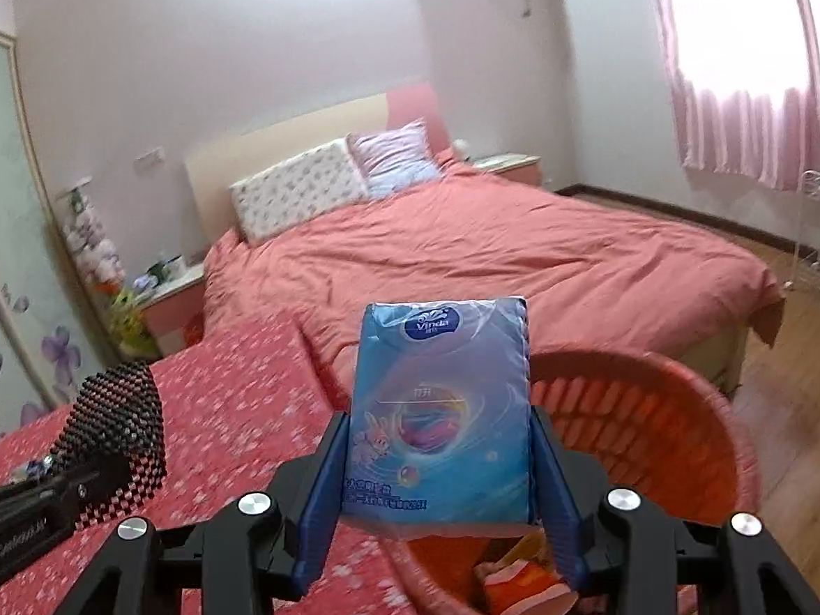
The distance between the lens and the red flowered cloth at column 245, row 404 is 38.7cm.
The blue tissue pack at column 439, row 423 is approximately 4.6cm in width.
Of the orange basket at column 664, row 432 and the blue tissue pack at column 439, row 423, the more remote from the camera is the orange basket.
